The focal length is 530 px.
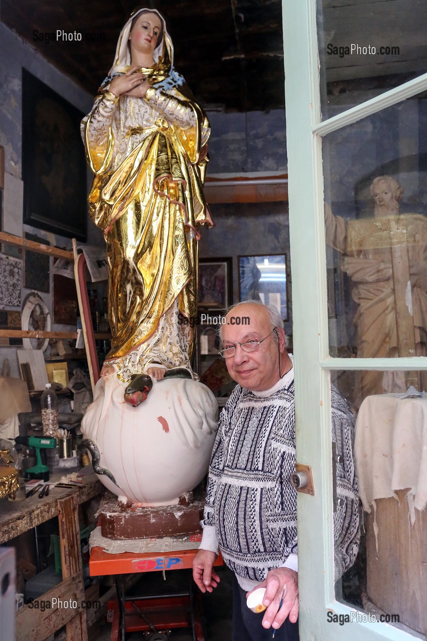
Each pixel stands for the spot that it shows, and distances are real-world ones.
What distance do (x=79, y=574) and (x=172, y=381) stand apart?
3.46 ft

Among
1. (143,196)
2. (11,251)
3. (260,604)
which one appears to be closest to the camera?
(260,604)

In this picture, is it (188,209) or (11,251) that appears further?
(11,251)

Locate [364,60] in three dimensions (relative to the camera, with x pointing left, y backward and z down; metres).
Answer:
(-0.33, -1.15, -0.56)

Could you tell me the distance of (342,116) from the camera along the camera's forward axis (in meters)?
1.15

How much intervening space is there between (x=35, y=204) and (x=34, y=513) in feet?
7.00

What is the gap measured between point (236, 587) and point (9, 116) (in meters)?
3.00

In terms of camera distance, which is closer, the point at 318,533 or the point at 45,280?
the point at 318,533

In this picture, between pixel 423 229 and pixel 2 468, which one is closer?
pixel 423 229

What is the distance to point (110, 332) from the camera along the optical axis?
410cm

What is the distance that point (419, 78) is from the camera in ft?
3.35

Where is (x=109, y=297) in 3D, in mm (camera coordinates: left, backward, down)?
(530, -2699, -117)

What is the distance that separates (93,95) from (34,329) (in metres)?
2.33

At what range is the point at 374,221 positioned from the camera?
1.15 meters

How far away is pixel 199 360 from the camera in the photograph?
4.24 m

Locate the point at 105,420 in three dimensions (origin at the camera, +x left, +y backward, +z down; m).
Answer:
(0.44, -2.20, 0.41)

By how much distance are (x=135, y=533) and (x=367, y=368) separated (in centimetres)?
145

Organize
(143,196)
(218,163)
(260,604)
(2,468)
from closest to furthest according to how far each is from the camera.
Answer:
(260,604) → (2,468) → (143,196) → (218,163)

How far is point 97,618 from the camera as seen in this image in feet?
9.31

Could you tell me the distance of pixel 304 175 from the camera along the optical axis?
1211 mm

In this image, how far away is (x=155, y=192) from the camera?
254 centimetres

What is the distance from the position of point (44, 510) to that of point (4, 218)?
5.76ft

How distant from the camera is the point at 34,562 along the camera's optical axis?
2879 mm
